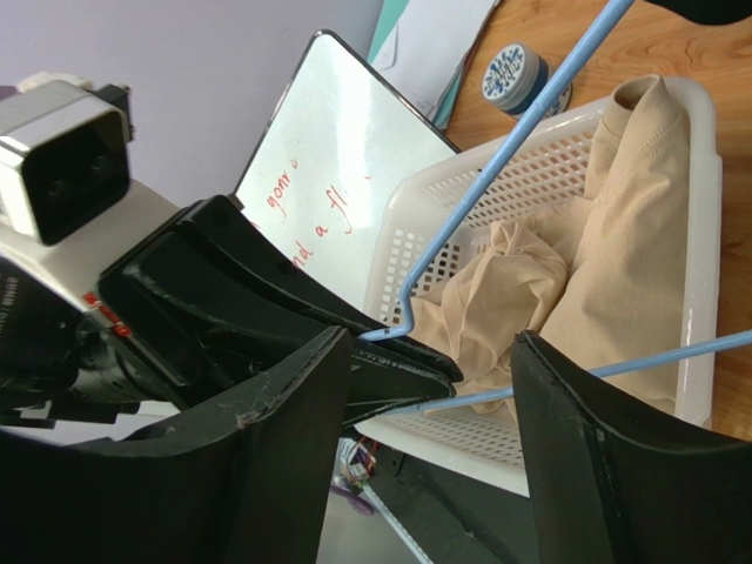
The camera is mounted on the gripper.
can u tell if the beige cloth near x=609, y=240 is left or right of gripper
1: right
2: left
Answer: 1
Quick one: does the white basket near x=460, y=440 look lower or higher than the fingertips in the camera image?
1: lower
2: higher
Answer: 1
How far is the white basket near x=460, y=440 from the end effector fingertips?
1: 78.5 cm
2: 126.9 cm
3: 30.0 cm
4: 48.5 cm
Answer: 3
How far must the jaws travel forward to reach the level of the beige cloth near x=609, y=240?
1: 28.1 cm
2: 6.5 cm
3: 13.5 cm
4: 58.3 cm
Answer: 3
